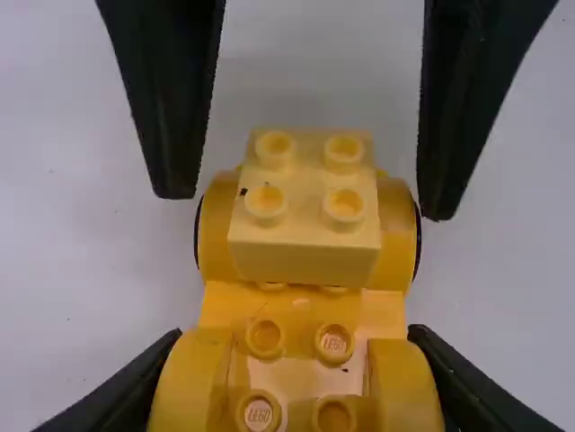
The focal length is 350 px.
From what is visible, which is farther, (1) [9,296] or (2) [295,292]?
(1) [9,296]

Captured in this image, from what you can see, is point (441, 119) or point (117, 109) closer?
point (441, 119)

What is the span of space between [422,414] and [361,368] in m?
0.02

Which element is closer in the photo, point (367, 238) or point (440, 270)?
point (367, 238)

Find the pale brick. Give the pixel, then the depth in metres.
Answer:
(305,256), 0.076 metres

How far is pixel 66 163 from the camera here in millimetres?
143

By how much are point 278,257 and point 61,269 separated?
8.7cm

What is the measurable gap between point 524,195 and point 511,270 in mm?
34

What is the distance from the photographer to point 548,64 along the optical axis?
0.17 meters

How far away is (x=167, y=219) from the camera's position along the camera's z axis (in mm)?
128

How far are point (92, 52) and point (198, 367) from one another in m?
0.18

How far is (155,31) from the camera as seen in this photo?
6.6 centimetres

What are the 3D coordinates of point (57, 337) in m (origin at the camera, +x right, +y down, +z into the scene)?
(-0.073, 0.036, 0.106)

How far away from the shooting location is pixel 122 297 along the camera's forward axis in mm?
113

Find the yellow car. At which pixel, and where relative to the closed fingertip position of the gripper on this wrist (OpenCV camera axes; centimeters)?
(305, 310), offset (0.2, -1.2, -1.0)

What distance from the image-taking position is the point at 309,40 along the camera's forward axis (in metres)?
0.19

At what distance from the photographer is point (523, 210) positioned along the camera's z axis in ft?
0.42

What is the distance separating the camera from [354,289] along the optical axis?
0.09 m

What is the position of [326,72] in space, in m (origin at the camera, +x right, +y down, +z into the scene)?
(0.015, -0.072, 0.171)
